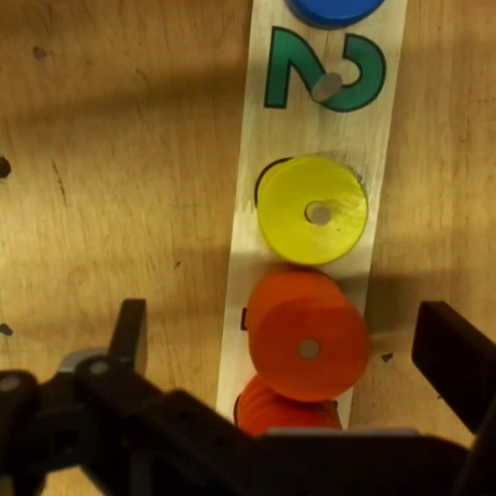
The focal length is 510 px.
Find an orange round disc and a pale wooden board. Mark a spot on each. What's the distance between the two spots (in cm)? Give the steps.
Orange round disc: pixel (304, 322), depth ~ 16.0 cm
Pale wooden board: pixel (298, 129), depth ~ 19.2 cm
Offset across the image ~ 6.9 cm
Depth offset = 19.2 - 16.0 = 3.2 cm
Distance = sqrt(offset across the image**2 + depth offset**2) = sqrt(6.9**2 + 3.2**2) = 7.6 cm
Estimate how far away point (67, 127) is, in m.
0.201
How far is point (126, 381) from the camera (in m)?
0.110
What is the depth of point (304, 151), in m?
0.193
